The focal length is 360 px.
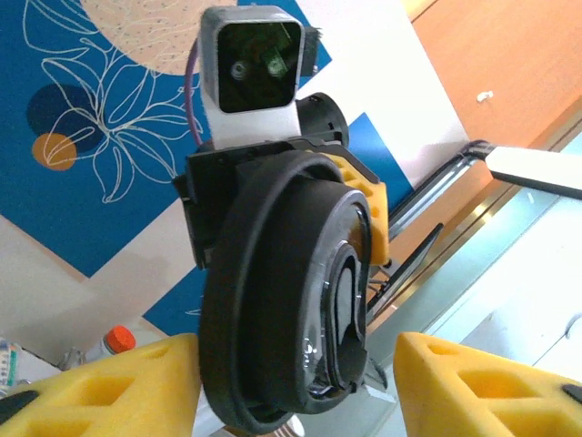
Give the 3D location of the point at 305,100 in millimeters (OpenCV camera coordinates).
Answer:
(11, -92, 281)

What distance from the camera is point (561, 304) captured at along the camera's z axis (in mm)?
2537

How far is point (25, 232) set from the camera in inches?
23.23

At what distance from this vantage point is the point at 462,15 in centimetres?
95.7

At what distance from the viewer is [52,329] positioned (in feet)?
2.119

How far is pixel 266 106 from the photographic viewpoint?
180mm

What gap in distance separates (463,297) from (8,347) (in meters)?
2.420

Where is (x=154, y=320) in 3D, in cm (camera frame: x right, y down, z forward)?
(-27.6, 20.5, 71.5)

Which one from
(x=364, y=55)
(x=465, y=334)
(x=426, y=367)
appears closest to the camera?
(x=426, y=367)

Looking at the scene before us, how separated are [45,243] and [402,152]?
2.380 ft

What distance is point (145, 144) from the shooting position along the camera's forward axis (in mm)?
620

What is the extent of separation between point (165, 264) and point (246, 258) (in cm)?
65.8

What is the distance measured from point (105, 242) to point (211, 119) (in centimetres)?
55.4

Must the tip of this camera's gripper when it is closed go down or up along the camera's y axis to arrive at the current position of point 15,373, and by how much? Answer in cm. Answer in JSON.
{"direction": "down", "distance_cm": 19.5}

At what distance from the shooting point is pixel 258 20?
5.98 inches

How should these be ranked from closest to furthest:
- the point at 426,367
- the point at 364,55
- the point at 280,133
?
the point at 426,367, the point at 280,133, the point at 364,55

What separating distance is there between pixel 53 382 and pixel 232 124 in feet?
0.458

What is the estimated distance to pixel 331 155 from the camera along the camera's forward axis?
0.587 ft

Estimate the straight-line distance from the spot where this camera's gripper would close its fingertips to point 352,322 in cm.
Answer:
3.8

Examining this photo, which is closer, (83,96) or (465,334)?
(83,96)

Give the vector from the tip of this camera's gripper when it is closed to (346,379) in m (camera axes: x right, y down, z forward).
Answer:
(0.016, 0.018, 0.023)

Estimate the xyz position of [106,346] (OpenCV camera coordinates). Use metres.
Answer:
(-0.320, 0.222, 0.615)

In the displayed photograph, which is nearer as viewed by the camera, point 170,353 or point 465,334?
point 170,353

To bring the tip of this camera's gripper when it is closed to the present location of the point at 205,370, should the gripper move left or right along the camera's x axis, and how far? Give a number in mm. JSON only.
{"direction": "left", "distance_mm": 22}

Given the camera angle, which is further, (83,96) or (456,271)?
(456,271)

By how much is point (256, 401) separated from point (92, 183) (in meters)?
0.624

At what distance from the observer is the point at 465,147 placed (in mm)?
845
